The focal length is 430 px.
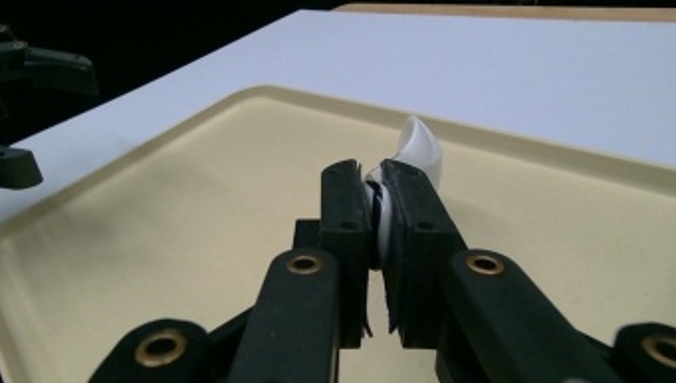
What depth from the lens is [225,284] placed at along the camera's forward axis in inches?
8.84

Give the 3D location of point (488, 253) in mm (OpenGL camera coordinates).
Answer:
(26, -11, -76)

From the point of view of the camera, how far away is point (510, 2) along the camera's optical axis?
170.3 cm

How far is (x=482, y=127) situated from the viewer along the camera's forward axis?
0.265 meters

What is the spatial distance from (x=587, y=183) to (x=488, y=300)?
0.638ft

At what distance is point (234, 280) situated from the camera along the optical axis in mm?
226

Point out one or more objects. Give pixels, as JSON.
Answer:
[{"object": "white ceramic spoon", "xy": [417, 155]}]

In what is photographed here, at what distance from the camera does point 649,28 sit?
354mm

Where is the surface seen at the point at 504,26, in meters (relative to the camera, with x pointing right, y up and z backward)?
(0.165, 0.163, -0.423)

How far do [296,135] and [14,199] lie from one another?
0.243 meters

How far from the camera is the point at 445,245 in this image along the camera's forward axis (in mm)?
78

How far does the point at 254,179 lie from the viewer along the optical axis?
0.297m

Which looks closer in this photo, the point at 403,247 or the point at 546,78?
the point at 403,247

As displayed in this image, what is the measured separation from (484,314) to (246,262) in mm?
188

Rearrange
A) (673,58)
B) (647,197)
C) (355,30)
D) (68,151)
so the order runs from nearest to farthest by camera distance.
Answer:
(647,197), (673,58), (68,151), (355,30)

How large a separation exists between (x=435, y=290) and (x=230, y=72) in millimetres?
460

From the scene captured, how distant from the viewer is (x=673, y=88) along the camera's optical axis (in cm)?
28.0

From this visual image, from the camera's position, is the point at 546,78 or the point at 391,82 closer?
the point at 546,78
